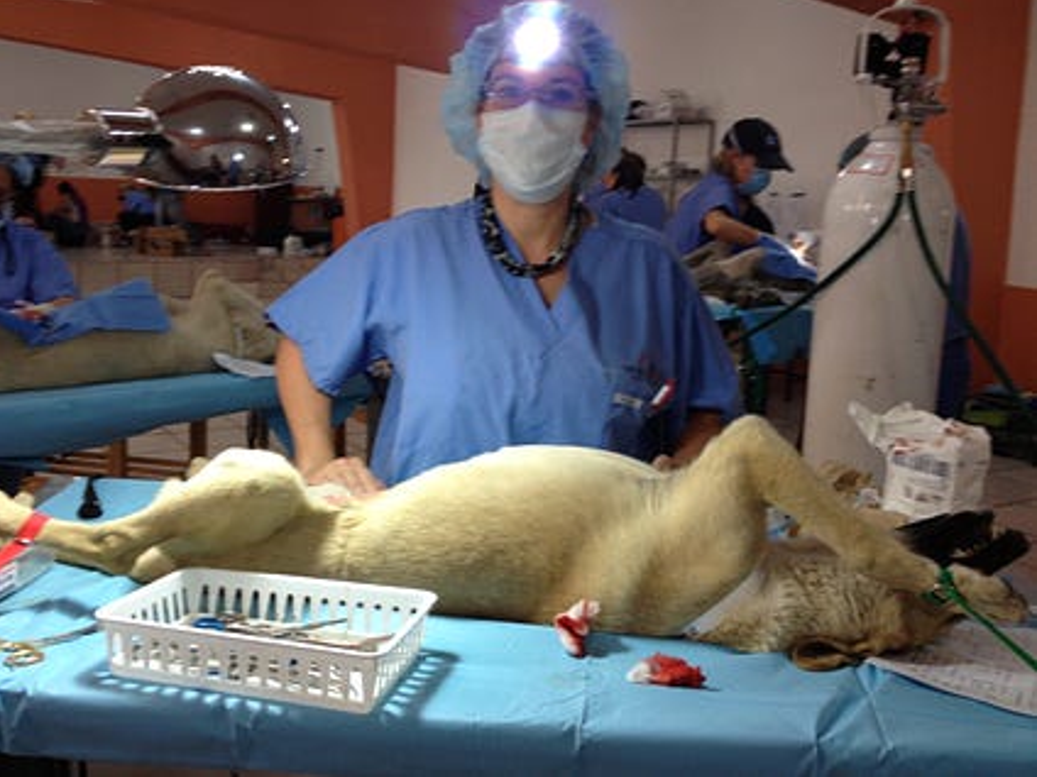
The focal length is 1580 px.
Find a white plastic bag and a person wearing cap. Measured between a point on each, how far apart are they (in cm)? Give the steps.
White plastic bag: pixel (925, 460), depth ≈ 208.2 cm
Person wearing cap: pixel (512, 284), depth ≈ 215.1 cm
Difference in the image plane ≈ 58.9 cm
Depth difference = 215.1 - 208.2 = 6.9 cm
Distance = √(difference in the image plane² + depth difference²) = √(58.9² + 6.9²) = 59.3 cm
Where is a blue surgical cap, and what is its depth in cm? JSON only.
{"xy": [573, 52], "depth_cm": 216.5}
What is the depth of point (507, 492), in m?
1.83
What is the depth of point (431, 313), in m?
2.14
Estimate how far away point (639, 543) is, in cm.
180.0
